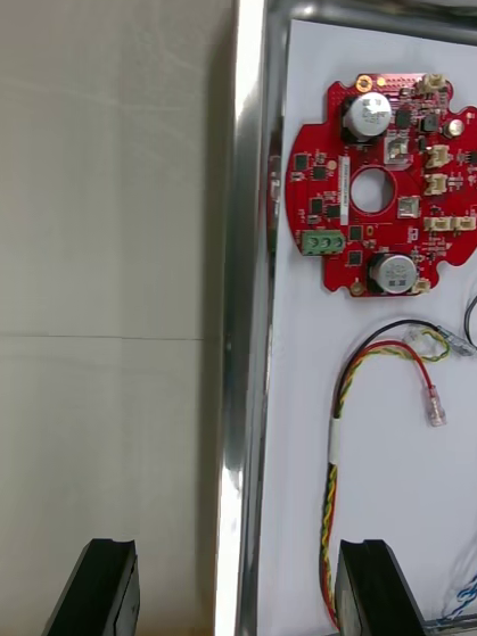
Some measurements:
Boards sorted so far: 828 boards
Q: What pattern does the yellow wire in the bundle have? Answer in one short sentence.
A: The yellow wire has green stripes along it.
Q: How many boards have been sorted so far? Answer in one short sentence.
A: So far, 828 boards have been sorted.
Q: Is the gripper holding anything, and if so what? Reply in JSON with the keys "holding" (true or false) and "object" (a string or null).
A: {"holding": false, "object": null}
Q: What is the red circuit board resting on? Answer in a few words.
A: A white surface inside a metal frame
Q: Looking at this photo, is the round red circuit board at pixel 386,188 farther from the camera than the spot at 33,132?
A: Yep
